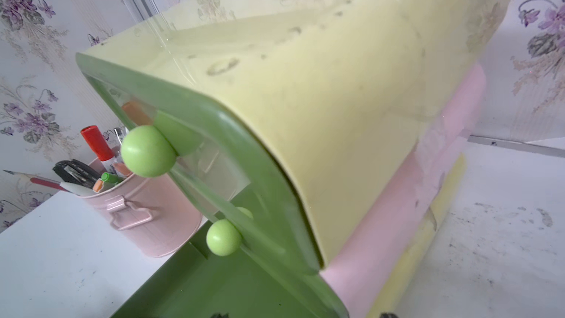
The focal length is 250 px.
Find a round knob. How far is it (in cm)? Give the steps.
Position in the image: (148, 153)
Edges: (130, 169), (163, 136)
Size in the image = √((163 - 130)² + (169 - 136)²) = 47 px
Real size ≈ 2.1 cm
Depth = focal length · real size / size in the image = 250 · 2.1 / 47 = 11.2 cm
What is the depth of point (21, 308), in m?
0.331
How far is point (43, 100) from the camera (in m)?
0.507
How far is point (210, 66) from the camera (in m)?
0.070
